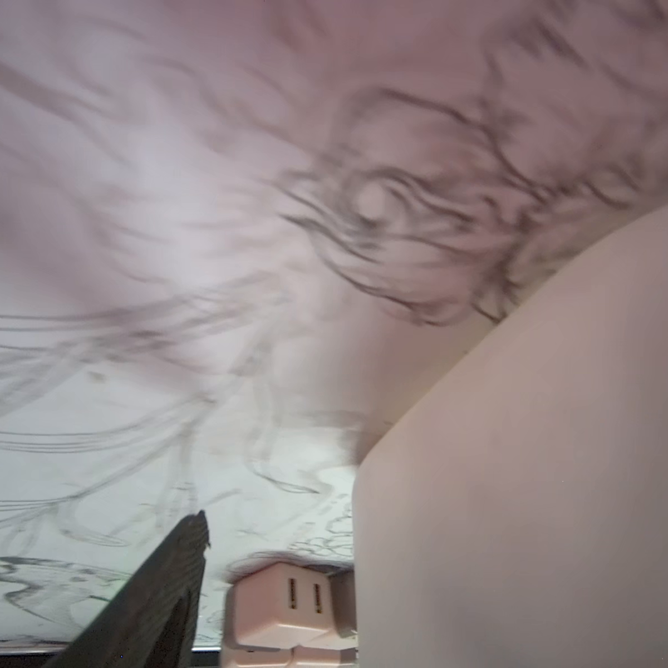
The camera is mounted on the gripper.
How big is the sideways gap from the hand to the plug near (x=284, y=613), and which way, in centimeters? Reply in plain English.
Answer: The left/right displacement of the plug near (x=284, y=613) relative to the tool tip is 1.9 centimeters left.
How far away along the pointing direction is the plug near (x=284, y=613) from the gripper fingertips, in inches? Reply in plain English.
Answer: To be level with the plug near (x=284, y=613), the gripper must still advance 1.6 inches.
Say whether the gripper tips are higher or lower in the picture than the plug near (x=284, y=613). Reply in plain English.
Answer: In the picture, the gripper tips appear higher than the plug near (x=284, y=613).
